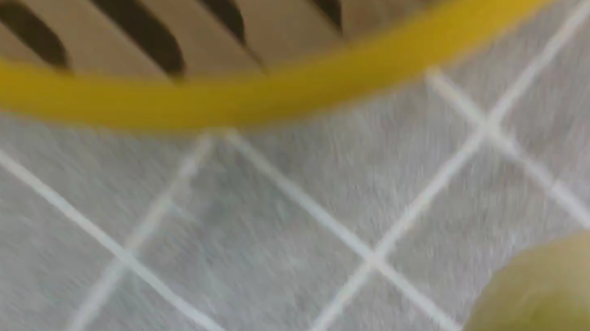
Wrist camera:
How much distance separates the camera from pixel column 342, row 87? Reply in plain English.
The depth is 12.9 cm.
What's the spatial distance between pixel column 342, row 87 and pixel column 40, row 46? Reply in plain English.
7.2 cm or so.
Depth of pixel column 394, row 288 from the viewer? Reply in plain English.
Estimated at 18.8 cm.
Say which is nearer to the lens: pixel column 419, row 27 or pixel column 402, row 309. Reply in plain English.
Pixel column 419, row 27, I think.
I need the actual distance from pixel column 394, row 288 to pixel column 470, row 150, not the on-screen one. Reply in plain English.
Estimated: 3.9 cm.
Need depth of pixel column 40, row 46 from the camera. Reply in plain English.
Roughly 16.2 cm.
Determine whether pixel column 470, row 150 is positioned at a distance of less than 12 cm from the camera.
No
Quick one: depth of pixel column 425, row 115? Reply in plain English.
Roughly 18.0 cm.
